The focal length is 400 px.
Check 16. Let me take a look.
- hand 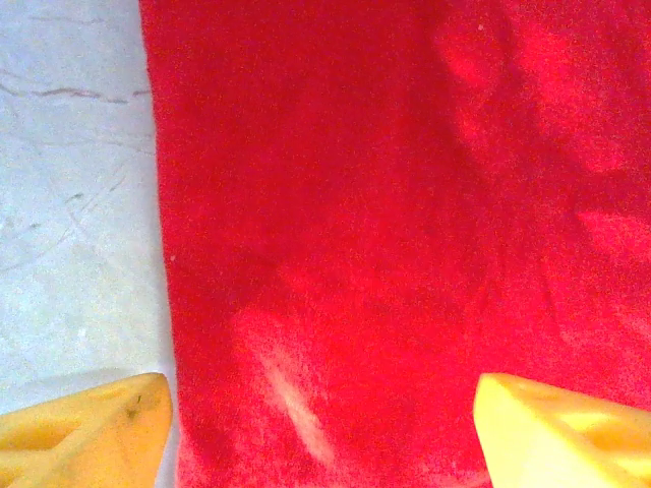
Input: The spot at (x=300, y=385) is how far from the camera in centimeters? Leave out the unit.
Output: 12
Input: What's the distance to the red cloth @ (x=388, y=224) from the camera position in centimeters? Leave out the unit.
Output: 11
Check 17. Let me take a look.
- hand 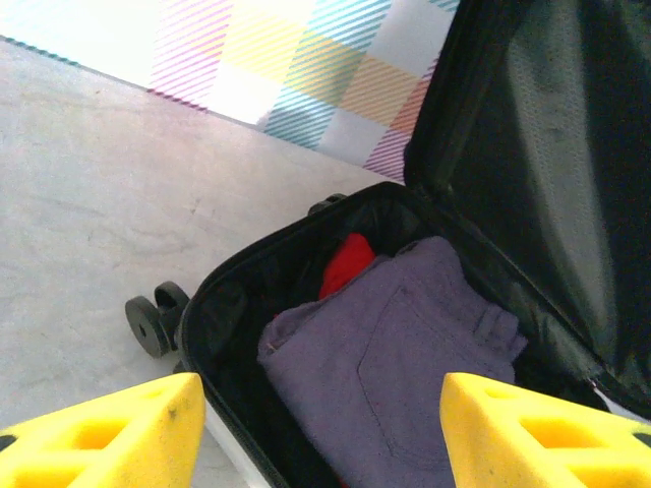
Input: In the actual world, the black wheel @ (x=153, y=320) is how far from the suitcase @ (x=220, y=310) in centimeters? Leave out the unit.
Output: 6
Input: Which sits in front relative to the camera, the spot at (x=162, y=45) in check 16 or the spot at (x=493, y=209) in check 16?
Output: spot at (x=162, y=45) in check 16
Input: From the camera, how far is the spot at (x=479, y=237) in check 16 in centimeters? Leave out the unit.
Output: 12
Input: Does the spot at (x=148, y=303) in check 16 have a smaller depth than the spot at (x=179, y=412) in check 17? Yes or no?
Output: no
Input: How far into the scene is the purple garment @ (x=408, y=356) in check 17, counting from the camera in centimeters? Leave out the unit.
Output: 37
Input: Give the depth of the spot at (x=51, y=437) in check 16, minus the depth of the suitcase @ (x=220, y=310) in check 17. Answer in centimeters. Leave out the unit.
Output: -24
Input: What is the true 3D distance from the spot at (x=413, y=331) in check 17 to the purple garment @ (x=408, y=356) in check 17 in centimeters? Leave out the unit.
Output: 3
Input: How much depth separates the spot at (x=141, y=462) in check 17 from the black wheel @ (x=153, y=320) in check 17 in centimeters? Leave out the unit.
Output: 26
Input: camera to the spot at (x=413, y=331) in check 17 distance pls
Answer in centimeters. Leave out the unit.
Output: 39
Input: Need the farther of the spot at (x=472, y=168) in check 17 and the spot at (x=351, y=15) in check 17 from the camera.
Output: spot at (x=351, y=15) in check 17
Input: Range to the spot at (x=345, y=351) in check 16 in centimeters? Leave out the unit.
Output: 12
